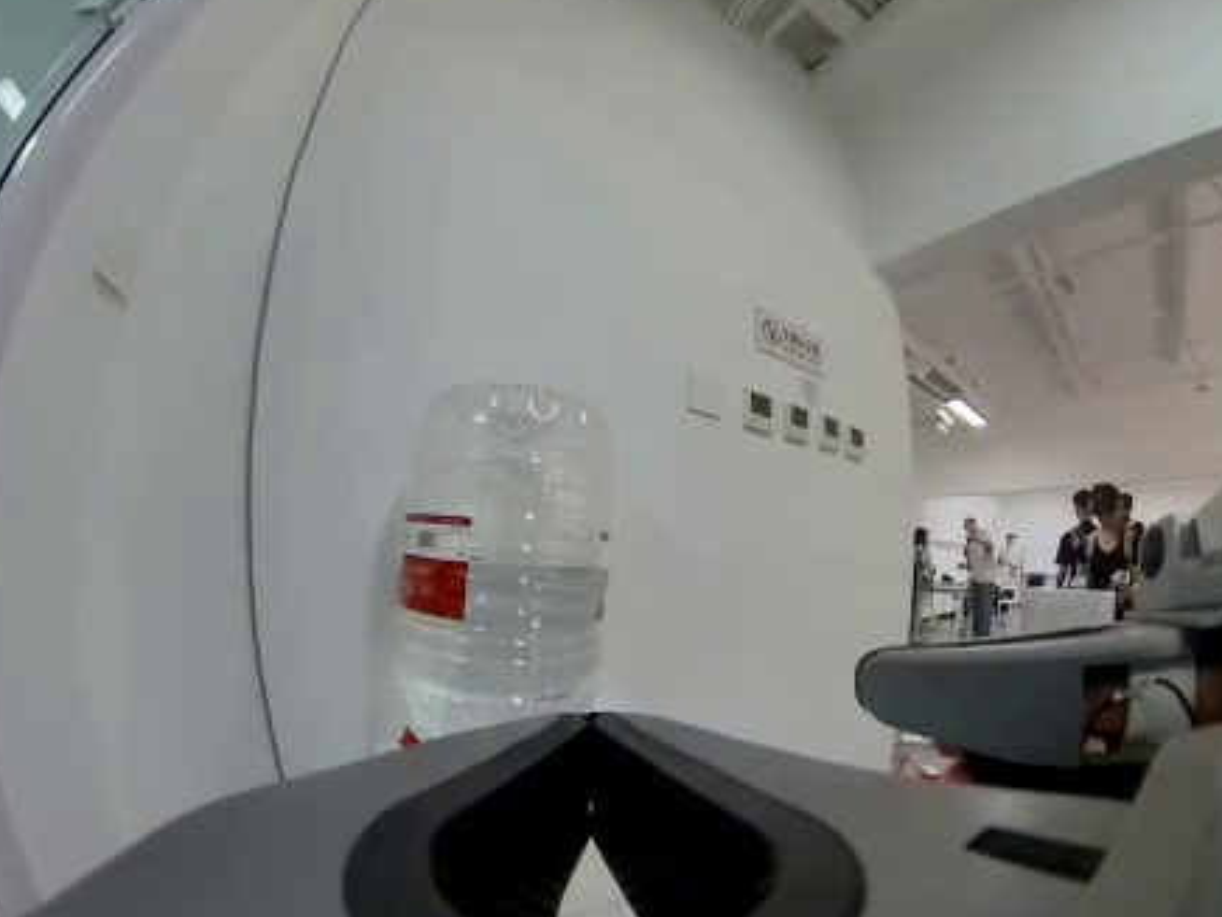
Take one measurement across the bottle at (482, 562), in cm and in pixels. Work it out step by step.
True size: about 23.6 cm
Edge pixels: (397, 559), (608, 567)
Size in the image = sqrt((608 - 397)^2 + (567 - 559)^2) = 211 px
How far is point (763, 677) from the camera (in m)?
0.902
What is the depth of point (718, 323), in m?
0.899
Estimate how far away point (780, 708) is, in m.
0.925
